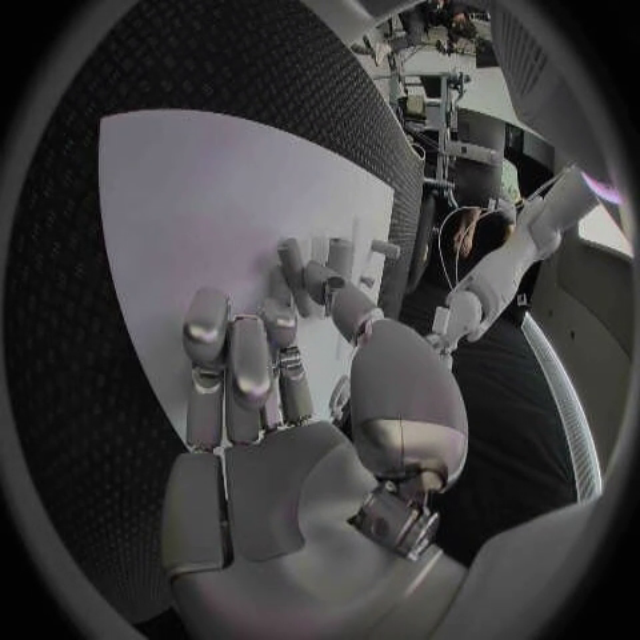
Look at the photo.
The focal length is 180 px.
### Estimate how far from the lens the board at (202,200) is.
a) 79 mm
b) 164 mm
a

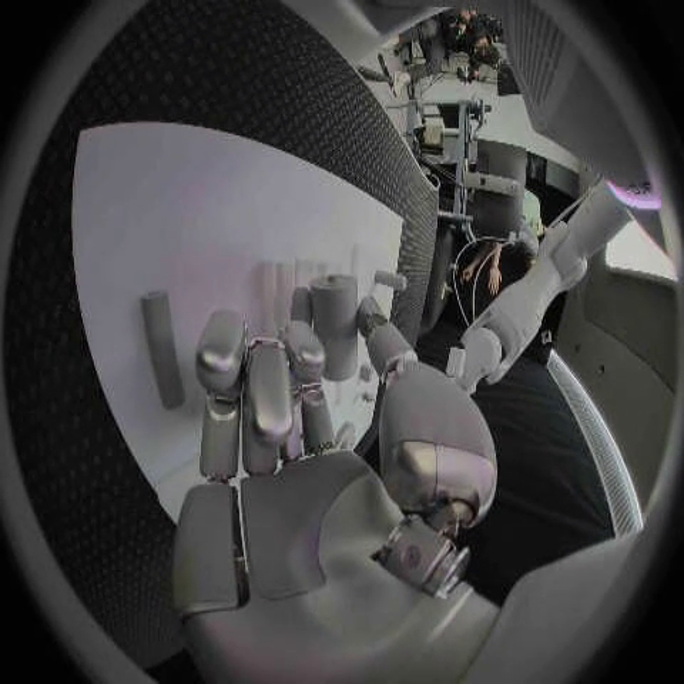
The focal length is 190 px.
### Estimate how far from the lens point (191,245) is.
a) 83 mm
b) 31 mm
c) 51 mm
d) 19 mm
a

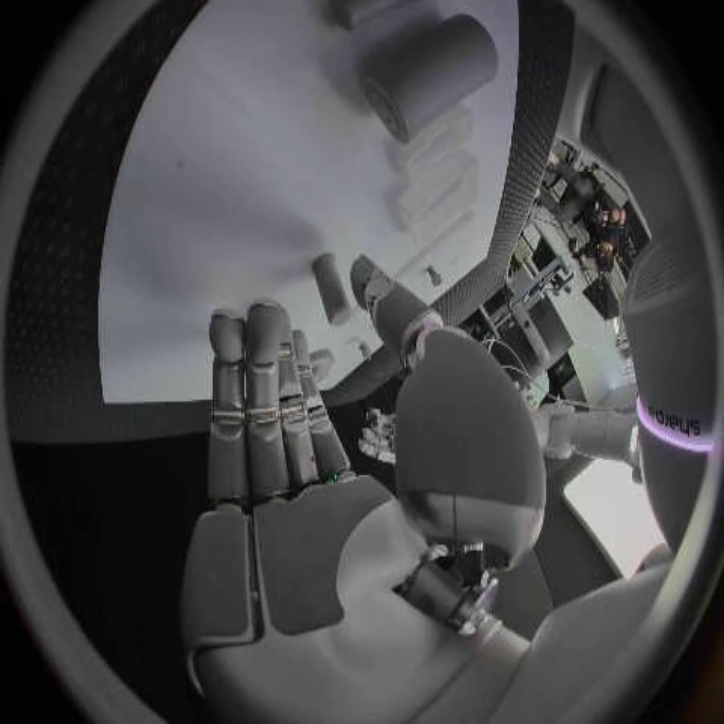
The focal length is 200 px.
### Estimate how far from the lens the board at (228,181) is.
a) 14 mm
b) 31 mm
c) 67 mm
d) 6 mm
c

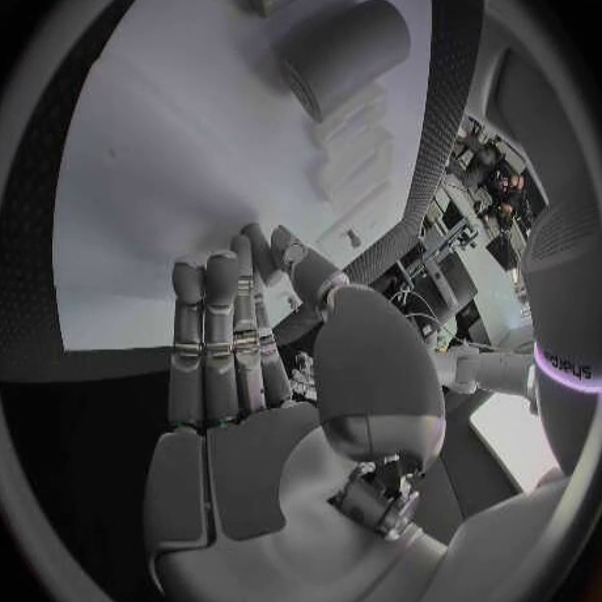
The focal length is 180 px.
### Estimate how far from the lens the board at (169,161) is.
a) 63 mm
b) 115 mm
a

